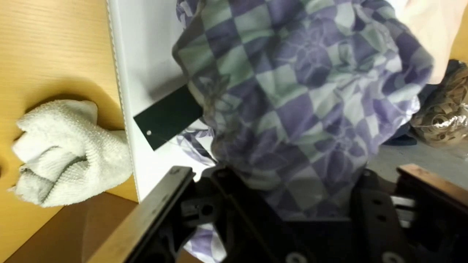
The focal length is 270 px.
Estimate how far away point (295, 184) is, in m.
0.11
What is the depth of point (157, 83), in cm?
22.5
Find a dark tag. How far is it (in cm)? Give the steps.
Position in the image: (168, 116)
Edge pixels: (158, 101), (179, 132)
Apparent span = √((179 - 158)² + (132 - 101)²) = 37 px
True span ≈ 3.1 cm
Distance from the camera = focal length × true span / apparent span = 270 × 3.1 / 37 = 22.6 cm
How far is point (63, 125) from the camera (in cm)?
35.4
